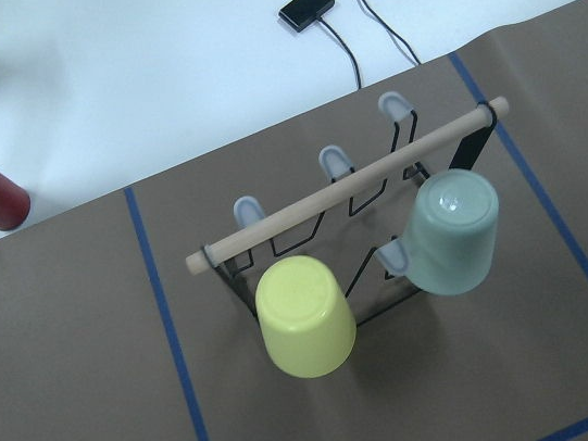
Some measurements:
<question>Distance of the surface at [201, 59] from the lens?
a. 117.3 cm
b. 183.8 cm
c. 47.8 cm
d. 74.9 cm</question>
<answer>d</answer>
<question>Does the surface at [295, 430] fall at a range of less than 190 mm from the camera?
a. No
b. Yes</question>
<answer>a</answer>
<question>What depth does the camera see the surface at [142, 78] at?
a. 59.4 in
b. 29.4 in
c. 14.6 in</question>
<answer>b</answer>
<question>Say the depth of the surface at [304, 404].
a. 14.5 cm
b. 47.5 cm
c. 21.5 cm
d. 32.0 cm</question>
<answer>b</answer>
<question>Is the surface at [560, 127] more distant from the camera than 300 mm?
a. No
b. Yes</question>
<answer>b</answer>
